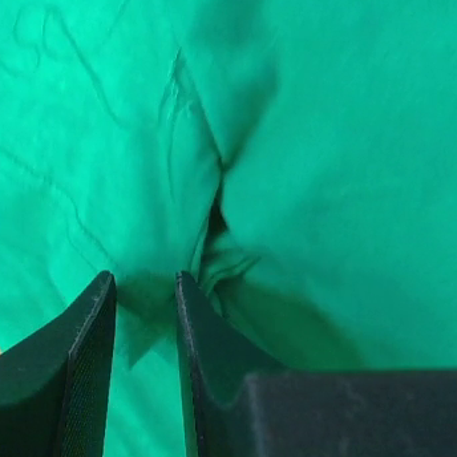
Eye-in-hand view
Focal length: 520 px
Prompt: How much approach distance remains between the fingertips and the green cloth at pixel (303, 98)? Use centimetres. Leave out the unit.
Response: 2.2

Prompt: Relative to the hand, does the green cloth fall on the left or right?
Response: right

